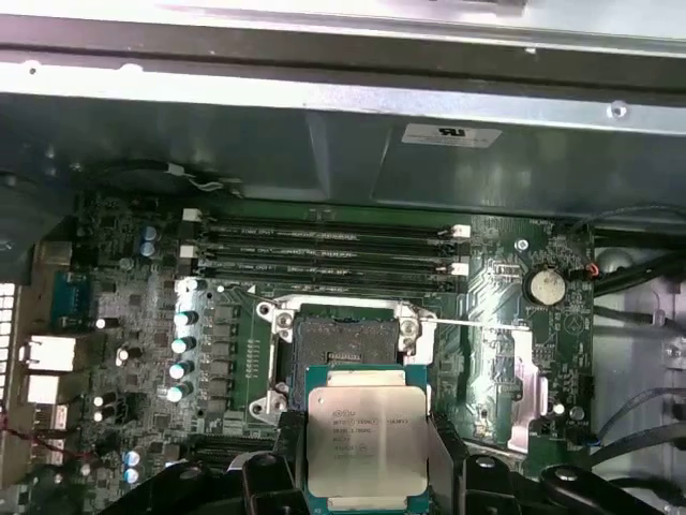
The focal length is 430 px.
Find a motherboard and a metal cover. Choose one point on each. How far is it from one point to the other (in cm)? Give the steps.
Motherboard: pixel (218, 297), depth: about 26.0 cm
Metal cover: pixel (366, 429), depth: about 15.1 cm
Offset in the image plane: about 9.2 cm
Depth offset = 26.0 - 15.1 = 10.9 cm
Total distance = sqrt(offset in the image plane^2 + depth offset^2) = sqrt(9.2^2 + 10.9^2) = 14.3 cm
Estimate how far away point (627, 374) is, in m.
0.27
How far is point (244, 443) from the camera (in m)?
0.25
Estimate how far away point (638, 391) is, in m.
0.27
